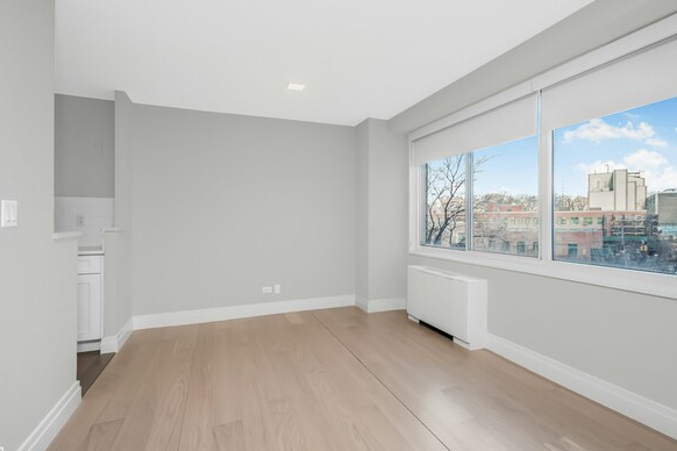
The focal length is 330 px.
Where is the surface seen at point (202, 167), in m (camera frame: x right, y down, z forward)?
(-1.71, -0.73, 4.21)

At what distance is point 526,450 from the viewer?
179 cm

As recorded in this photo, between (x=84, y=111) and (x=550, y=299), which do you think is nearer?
(x=550, y=299)

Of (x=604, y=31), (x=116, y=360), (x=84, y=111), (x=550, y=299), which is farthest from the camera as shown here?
(x=84, y=111)

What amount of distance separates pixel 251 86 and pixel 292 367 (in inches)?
111

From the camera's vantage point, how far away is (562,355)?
8.21 feet

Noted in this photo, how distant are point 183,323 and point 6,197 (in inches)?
112

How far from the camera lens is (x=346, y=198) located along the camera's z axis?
488 cm

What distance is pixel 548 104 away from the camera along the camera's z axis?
271cm

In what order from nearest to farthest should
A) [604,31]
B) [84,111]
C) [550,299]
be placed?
[604,31], [550,299], [84,111]

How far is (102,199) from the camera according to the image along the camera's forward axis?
12.6 ft

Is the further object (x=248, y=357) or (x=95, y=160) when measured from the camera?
(x=95, y=160)

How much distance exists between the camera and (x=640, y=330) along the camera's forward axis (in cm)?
204

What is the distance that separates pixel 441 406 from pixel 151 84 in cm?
395

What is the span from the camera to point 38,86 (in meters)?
1.94

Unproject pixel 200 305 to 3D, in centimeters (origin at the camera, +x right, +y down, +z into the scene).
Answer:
(-174, 101, 419)

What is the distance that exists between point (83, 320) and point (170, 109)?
99.3 inches

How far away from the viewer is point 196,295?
13.7ft

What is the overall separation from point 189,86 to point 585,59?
11.7 ft

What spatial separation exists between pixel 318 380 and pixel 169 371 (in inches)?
51.7

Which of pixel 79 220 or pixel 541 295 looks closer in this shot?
pixel 541 295

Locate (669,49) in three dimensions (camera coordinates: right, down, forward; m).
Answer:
(2.03, -1.08, 1.95)

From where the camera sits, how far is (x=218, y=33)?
97.9 inches
